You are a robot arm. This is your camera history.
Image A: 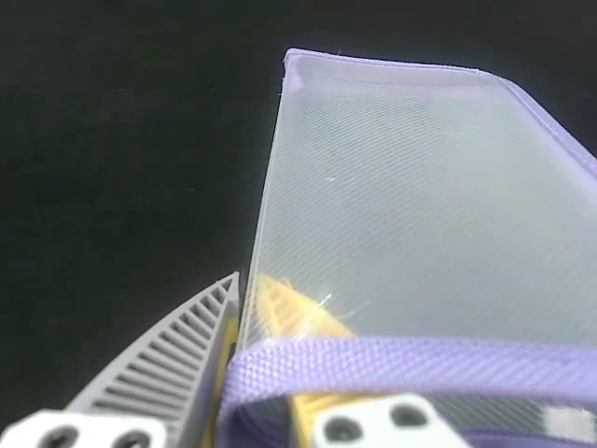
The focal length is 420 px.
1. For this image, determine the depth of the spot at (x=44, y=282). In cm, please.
19.9 cm
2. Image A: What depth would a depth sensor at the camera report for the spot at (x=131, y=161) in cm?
22.3 cm
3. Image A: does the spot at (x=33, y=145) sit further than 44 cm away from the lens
Nope
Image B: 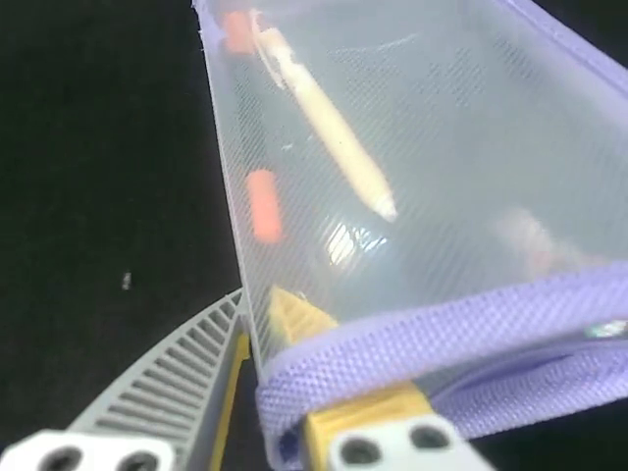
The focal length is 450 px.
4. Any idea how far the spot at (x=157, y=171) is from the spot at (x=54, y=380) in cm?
11.2 cm
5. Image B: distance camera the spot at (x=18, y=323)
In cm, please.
21.4 cm
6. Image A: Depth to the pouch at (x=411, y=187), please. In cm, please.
21.8 cm
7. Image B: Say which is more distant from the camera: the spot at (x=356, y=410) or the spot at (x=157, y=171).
The spot at (x=157, y=171)
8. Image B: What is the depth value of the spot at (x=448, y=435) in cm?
6.4 cm
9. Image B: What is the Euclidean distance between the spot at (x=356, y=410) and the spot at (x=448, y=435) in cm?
1.5 cm
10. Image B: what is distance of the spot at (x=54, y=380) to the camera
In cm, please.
21.5 cm
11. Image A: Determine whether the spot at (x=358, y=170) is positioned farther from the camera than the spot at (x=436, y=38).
Nope
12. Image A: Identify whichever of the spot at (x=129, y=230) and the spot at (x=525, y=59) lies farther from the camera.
The spot at (x=525, y=59)
